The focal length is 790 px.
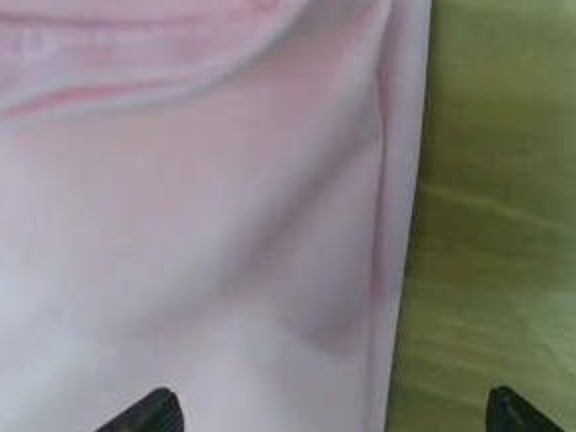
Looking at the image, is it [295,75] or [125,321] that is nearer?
[295,75]

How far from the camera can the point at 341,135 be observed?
164mm

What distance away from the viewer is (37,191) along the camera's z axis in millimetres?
183

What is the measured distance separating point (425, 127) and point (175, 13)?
55mm

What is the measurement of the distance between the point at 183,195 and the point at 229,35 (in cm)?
3.6

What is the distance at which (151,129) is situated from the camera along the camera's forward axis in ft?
0.565

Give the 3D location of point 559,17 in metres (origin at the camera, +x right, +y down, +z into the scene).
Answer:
(0.051, -0.037, 0.147)

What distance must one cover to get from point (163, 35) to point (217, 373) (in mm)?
79

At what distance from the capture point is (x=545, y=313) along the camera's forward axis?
0.168 meters

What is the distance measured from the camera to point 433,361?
0.178m

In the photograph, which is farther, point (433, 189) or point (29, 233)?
point (29, 233)

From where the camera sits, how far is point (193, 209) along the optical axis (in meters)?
0.175

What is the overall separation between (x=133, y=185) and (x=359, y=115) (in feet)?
0.172

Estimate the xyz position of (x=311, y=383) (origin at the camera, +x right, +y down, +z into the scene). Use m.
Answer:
(0.006, 0.040, 0.186)

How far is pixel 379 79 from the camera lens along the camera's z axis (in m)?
0.159

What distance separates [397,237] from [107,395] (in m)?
0.086

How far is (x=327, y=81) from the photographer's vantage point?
161mm

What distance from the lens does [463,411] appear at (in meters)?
0.181

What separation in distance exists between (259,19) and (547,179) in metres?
0.066

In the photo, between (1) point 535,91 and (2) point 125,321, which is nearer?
(1) point 535,91

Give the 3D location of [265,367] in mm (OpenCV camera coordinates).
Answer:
(-5, 36, 187)
